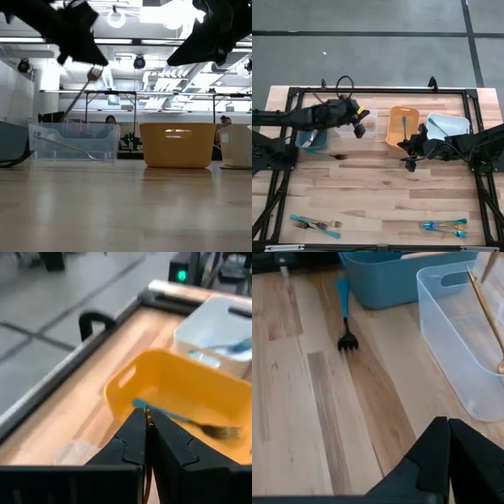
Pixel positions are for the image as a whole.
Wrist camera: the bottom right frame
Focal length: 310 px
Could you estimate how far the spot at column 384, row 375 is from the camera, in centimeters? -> Roughly 37.2 cm.
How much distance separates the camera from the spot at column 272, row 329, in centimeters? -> Roughly 44.0 cm.
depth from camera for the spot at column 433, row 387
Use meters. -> Roughly 0.356 m.
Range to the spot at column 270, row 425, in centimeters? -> Roughly 33.3 cm.
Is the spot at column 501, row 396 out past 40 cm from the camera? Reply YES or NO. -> NO.
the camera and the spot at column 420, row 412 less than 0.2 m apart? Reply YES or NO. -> NO.
